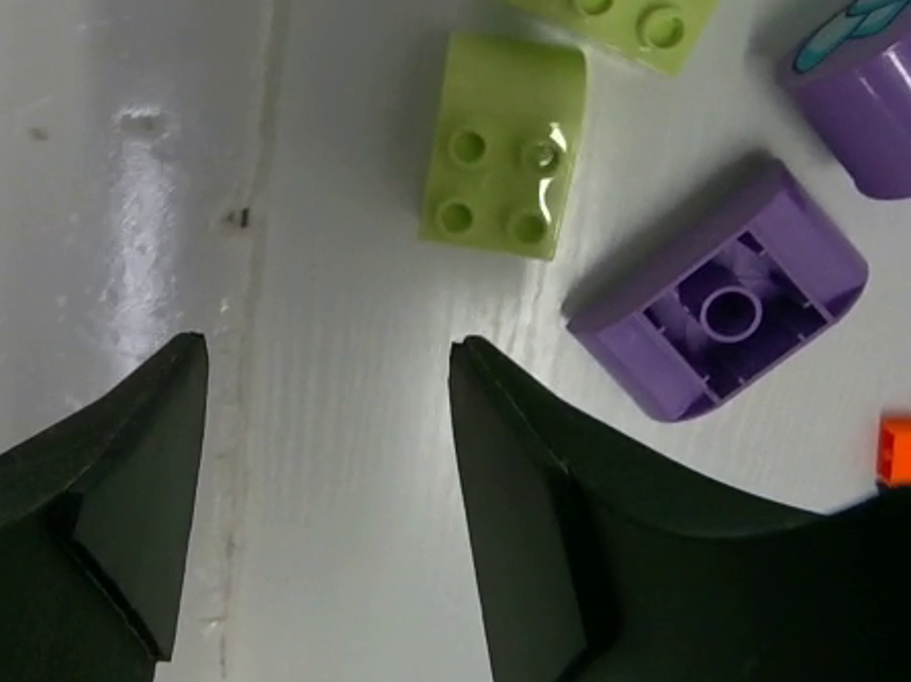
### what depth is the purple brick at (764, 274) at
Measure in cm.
17.9

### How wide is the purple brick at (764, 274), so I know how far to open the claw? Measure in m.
0.034

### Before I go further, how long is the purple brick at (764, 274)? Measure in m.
0.059

